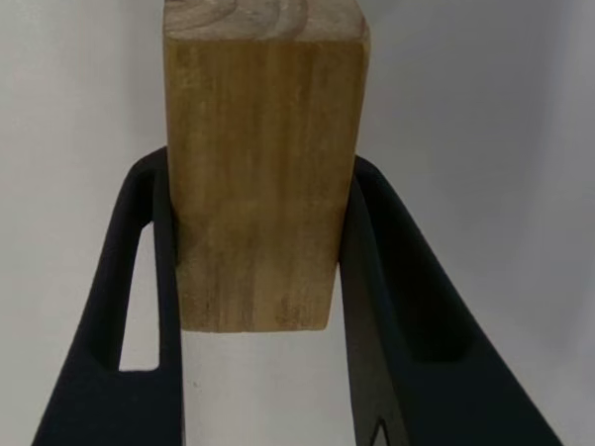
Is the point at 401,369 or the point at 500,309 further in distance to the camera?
the point at 500,309

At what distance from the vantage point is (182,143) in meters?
0.094

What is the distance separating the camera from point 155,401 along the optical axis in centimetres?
7.2

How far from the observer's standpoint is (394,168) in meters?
0.152

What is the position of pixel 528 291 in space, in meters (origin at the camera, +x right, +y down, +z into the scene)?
(0.057, 0.017, 0.171)

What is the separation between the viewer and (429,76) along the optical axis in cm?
14.0

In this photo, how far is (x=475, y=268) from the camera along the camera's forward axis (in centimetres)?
16.7

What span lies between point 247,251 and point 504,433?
0.050 metres

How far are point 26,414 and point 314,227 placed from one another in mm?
144

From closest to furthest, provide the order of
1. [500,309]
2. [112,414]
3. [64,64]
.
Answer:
[112,414] < [64,64] < [500,309]

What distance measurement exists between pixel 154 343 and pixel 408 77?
0.330 ft

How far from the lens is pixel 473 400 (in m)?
0.075

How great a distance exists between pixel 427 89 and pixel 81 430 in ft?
0.339

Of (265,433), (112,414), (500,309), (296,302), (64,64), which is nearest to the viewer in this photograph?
(112,414)

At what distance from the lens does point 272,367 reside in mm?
186

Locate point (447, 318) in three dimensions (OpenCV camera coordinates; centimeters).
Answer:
(1.9, 1.2, 8.7)

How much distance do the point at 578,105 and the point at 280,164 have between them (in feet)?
0.259

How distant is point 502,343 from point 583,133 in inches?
2.45

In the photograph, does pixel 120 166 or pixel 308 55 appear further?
pixel 120 166

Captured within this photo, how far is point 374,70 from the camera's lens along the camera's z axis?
0.454 feet

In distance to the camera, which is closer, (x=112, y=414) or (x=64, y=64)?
(x=112, y=414)

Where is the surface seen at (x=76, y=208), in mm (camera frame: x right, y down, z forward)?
(-56, -4, 157)

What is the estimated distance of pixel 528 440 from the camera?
0.072 meters
